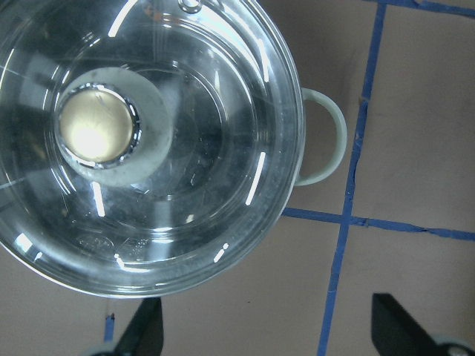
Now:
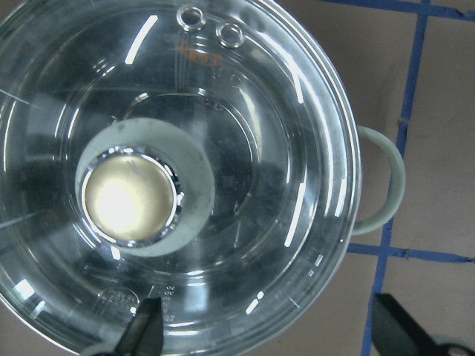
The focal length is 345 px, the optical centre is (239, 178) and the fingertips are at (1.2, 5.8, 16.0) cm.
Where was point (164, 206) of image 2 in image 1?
[123, 134]
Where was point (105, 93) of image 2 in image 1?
[91, 62]
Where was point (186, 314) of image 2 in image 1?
[155, 257]
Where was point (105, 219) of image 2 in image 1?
[74, 142]
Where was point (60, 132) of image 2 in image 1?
[50, 92]
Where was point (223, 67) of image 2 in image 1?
[194, 41]
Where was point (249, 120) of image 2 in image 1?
[217, 89]
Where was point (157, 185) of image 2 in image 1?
[119, 115]
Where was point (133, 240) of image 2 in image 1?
[97, 161]
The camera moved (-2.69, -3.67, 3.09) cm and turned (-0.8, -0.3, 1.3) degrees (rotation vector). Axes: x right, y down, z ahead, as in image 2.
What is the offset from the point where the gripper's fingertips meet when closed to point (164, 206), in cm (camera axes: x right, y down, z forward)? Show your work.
Match in image 1: (123, 134)
Lens distortion: small
Corrected for the turn = (123, 134) rotated by (0.8, 0.3, -1.3) degrees = (124, 132)
Parallax in y = 132 - 206 = -74 px
Pixels from centre = 132 - 178 = -46 px
Depth = (focal length × move down - pixels from centre × move ahead) / parallax = (345 × (-3.67) - (-46) × 3.09) / (-74) = (-1266.15 - (-142.14)) / (-74) = -1124.01 / (-74) = 15.2 cm
Right of the camera = (x - centre x) × depth / focal length = (164 - 239) × 15.2 / 345 = -3.3 cm
Down from the camera = (y - centre y) × depth / focal length = (206 - 178) × 15.2 / 345 = 1.2 cm
From the fingertips = (right, down, depth) - fingertips = (-3.3, 1.2, 15.2) - (1.2, 5.8, 16.0) = (-4.5, -4.6, -0.8) cm
Between the fingers? no
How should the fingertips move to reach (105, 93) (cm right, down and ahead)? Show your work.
Match in image 1: (91, 62)
Lens distortion: small
Corrected for the turn = (91, 62) rotated by (0.8, 0.3, -1.3) degrees = (90, 60)
Parallax in y = 60 - 93 = -33 px
Pixels from centre = 60 - 178 = -118 px
Depth = (focal length × move down - pixels from centre × move ahead) / parallax = (345 × (-3.67) - (-118) × 3.09) / (-33) = (-1266.15 - (-364.62)) / (-33) = -901.53 / (-33) = 27.3 cm
Right of the camera = (x - centre x) × depth / focal length = (105 - 239) × 27.3 / 345 = -10.6 cm
Down from the camera = (y - centre y) × depth / focal length = (93 - 178) × 27.3 / 345 = -6.7 cm
From the fingertips = (right, down, depth) - fingertips = (-10.6, -6.7, 27.3) - (1.2, 5.8, 16.0) = (-11.8, -12.5, 11.3) cm
Between the fingers? no
